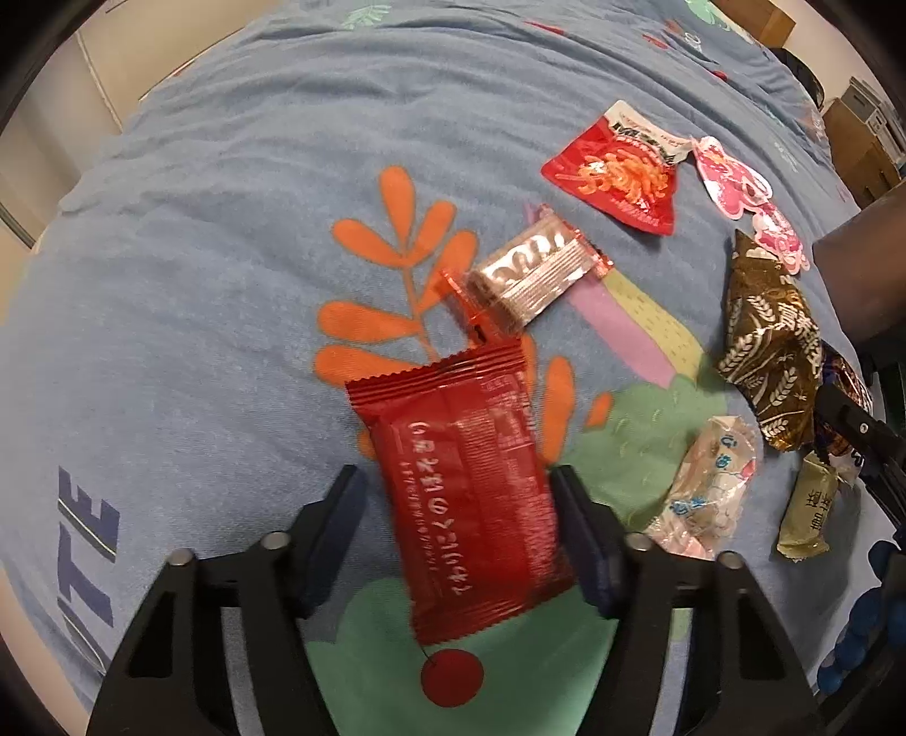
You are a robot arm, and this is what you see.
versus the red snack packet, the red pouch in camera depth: farther
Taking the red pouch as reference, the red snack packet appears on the left side in the photo.
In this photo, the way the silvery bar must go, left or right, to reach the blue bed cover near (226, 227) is left.
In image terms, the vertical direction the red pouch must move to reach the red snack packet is down.
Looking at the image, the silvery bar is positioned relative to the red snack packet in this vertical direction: up.
